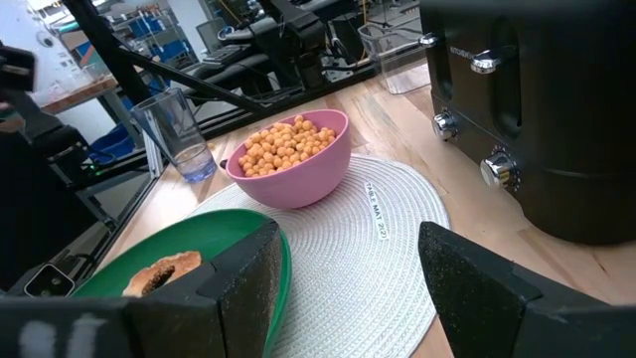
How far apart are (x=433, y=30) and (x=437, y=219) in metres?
0.183

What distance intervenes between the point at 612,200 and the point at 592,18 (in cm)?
11.2

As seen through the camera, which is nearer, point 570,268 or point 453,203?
point 570,268

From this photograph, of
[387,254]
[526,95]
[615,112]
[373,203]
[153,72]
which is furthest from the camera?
[153,72]

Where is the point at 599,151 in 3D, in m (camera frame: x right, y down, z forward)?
(0.163, -0.017, 0.185)

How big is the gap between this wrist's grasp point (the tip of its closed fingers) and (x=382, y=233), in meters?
0.204

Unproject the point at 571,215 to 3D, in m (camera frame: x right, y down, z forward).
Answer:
(0.171, 0.023, 0.216)

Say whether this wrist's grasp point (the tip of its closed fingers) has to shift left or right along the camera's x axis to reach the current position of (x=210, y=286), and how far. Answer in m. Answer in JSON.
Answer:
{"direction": "left", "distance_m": 0.032}

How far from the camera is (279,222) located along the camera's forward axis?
37.9 centimetres

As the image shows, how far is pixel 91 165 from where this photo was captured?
82.3 centimetres

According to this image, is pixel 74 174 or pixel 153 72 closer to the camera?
pixel 153 72

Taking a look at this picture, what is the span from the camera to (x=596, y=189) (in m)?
0.197

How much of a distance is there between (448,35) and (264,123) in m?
0.508

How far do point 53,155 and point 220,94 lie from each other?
42.8 centimetres

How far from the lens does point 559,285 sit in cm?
6.4

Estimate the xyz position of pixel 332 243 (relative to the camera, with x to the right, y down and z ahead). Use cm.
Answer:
(1.2, 6.1, 31.7)

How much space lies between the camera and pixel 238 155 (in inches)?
15.88

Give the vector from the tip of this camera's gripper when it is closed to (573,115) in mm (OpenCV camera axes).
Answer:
(135, -56, 74)

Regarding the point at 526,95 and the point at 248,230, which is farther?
the point at 248,230

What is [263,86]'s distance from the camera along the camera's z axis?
1280 millimetres

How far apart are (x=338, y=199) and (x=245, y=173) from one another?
11.7 cm

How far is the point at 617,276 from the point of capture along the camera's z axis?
0.201 metres

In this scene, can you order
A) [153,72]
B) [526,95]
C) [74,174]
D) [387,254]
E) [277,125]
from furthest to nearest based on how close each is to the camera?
[74,174] > [153,72] > [277,125] > [387,254] > [526,95]

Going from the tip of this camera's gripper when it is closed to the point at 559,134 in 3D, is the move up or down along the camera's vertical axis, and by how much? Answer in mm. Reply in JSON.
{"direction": "up", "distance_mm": 47}

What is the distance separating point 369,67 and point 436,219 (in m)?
0.541

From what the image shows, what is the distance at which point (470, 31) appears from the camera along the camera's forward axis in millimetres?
248

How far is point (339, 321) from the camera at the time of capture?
0.792ft
